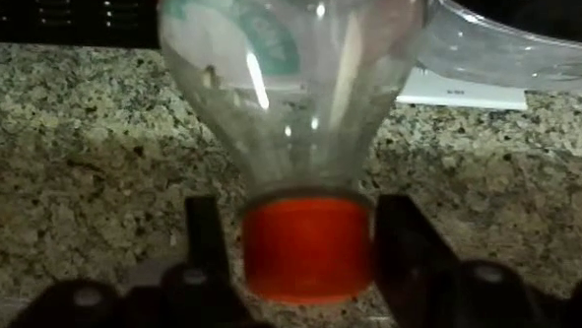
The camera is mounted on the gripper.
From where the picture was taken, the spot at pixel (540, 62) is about 45.8 centimeters away.
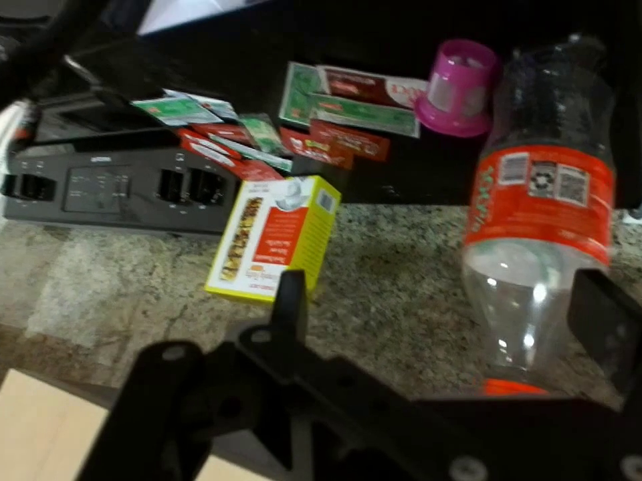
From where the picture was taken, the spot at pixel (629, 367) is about 12.4 centimeters away.
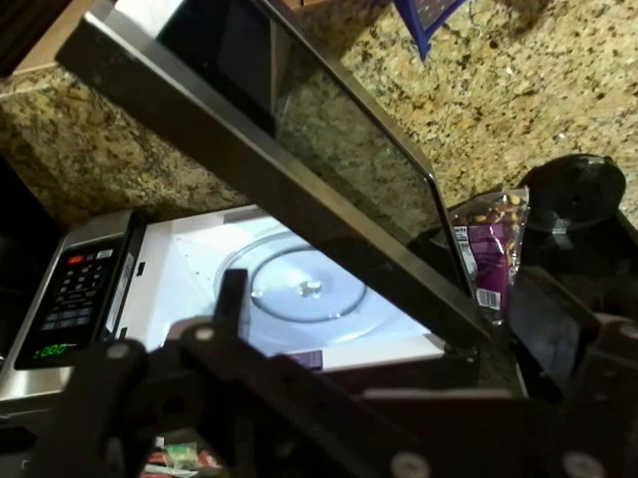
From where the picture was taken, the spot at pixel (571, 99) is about 59.6 centimeters away.
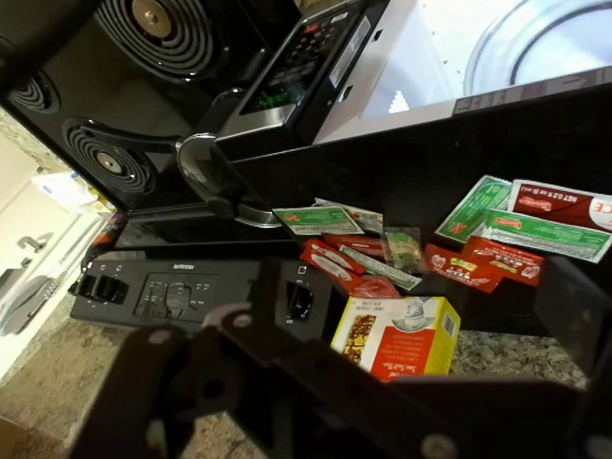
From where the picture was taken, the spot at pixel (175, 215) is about 111.9 centimeters away.
